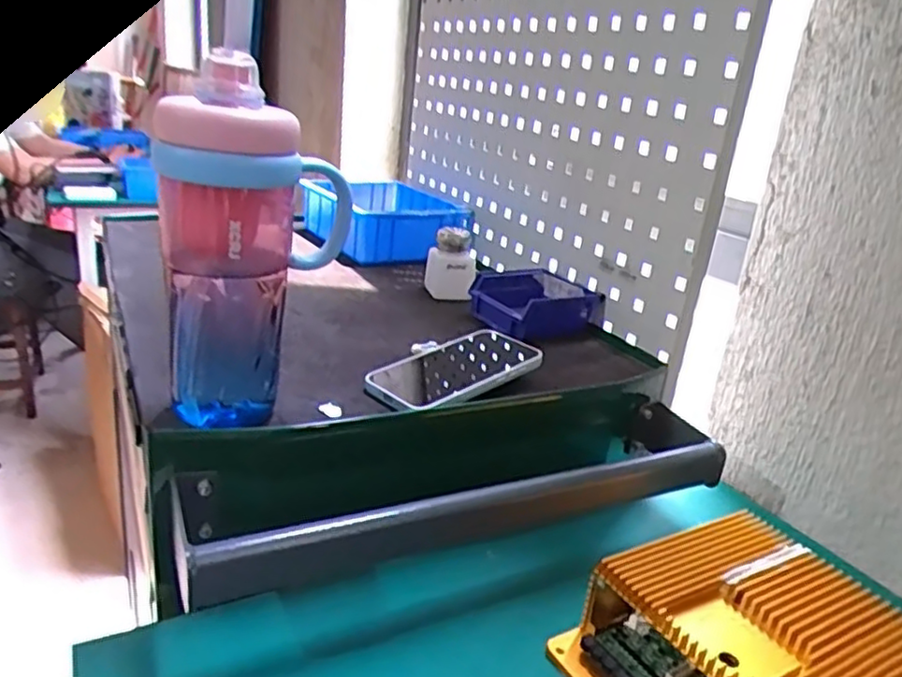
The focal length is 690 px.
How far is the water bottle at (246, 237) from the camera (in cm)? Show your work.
Edge pixels: (234, 50), (264, 425)
Physical size: about 24.7 cm
Size in pixels = sqrt((264 - 234)^2 + (425 - 50)^2) = 376 px
Distance from the camera = focal length * physical size / size in pixels = 690 * 24.7 / 376 = 45.3 cm
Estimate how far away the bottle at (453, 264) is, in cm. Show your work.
Edge pixels: (449, 226), (449, 301)
Physical size: about 9.0 cm
Size in pixels = 301 - 226 = 75 px
Distance from the camera = focal length * physical size / size in pixels = 690 * 9.0 / 75 = 82.8 cm
